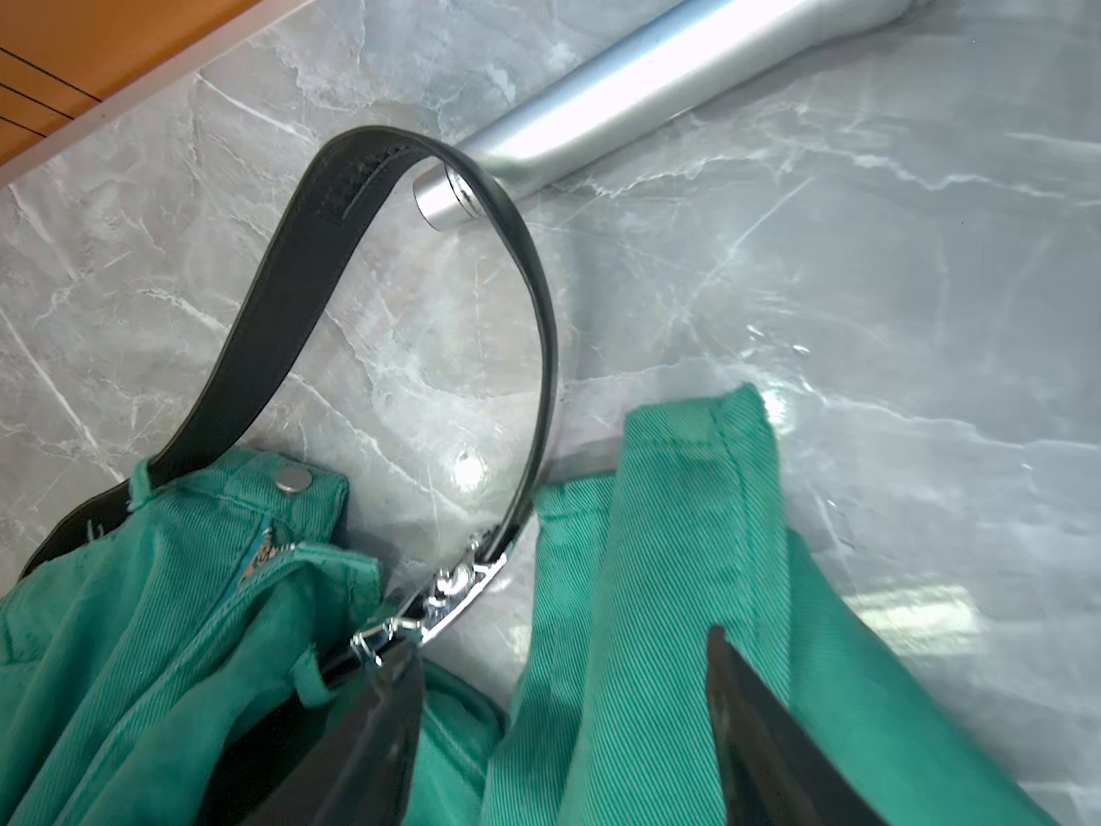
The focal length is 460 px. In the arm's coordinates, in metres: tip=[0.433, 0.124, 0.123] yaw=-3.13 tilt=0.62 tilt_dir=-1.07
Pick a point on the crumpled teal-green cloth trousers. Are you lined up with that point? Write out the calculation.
Crumpled teal-green cloth trousers: at (133, 644)
Where the gripper would land, going straight down: (625, 586)
Gap right in the image: about -0.193 m
Gap up in the image: about -0.033 m
Image right, in the arm's axes = (cos(yaw), sin(yaw)) = (cos(-3.13), sin(-3.13)) = (-1.000, -0.012)
Image up, in the arm's axes = (-sin(yaw), cos(yaw)) = (0.012, -1.000)
Move = gap right * image right + gap up * image up = -0.193 * (-1.000, -0.012) + (-0.033) * (0.012, -1.000) = (0.193, 0.035) m
New position = tip + move = (0.433, 0.124) + (0.193, 0.035) = (0.626, 0.159) m
Length of the move = sqrt(0.193^2 + 0.035^2) = 0.196 m
Lined up (within 0.02 m)? 0.196 >= 0.02, so no
